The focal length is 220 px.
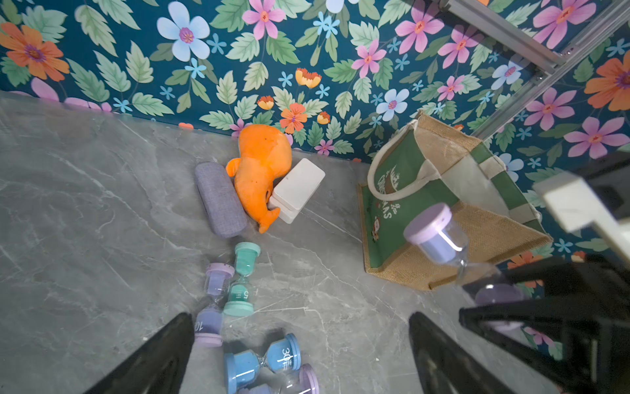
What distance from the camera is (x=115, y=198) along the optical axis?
1.214ft

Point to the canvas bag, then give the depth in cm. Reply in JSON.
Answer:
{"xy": [426, 190], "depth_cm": 36.3}

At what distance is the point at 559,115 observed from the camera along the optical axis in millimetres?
553

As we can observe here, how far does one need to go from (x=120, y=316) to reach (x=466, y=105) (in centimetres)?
85.7

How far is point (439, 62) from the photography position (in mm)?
509

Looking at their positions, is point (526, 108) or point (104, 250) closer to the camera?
point (104, 250)

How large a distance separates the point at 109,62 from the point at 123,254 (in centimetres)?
33.8

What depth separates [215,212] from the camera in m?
0.384

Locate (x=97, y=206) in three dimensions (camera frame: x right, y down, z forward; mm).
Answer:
(-332, 12, 354)

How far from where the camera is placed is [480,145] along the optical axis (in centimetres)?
48.4

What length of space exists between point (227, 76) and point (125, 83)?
19.9cm

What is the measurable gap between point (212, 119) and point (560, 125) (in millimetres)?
864

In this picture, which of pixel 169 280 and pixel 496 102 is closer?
pixel 169 280

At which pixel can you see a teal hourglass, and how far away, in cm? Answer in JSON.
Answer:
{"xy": [242, 280], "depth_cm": 35.2}

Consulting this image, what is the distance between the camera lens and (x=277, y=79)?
1.587 feet

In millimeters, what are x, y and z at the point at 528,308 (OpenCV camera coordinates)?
(157, 73, 154)

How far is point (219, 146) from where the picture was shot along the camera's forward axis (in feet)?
1.696

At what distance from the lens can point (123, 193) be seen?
0.380 metres
